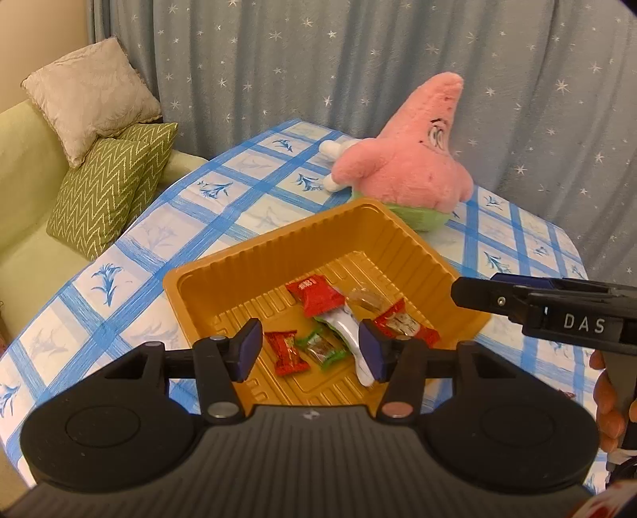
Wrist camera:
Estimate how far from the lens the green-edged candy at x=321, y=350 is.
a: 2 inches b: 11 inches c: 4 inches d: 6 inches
b
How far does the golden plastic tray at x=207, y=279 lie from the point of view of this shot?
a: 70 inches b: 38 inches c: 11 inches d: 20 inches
c
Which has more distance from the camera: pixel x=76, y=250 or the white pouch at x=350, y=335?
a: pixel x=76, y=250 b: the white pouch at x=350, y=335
a
